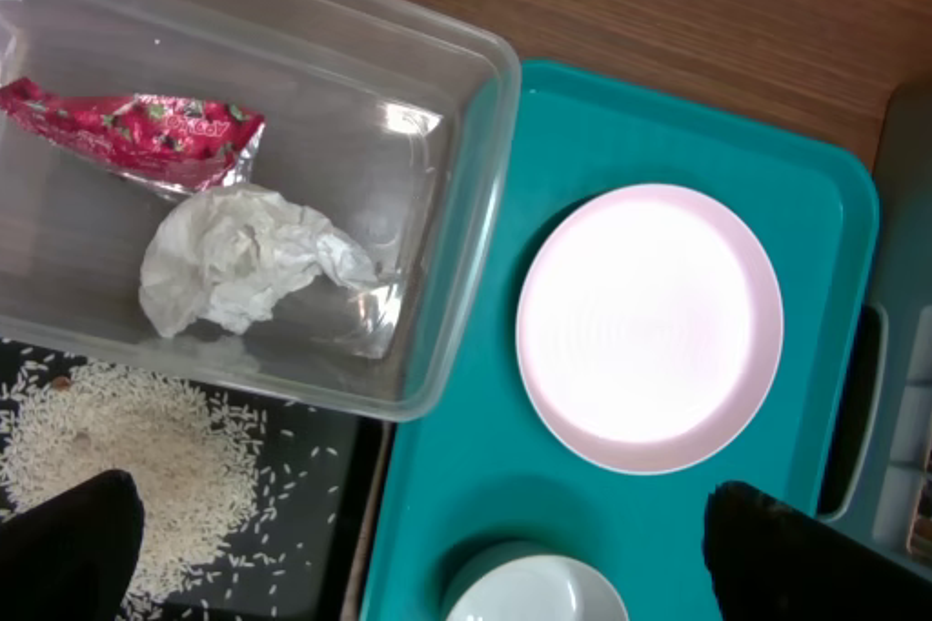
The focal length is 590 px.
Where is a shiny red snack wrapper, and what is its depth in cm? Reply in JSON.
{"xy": [122, 128], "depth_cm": 31.2}
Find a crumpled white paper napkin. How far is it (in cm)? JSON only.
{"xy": [246, 255], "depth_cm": 32.7}
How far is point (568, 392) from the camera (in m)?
0.386
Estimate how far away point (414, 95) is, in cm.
36.4
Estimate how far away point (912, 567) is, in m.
0.349
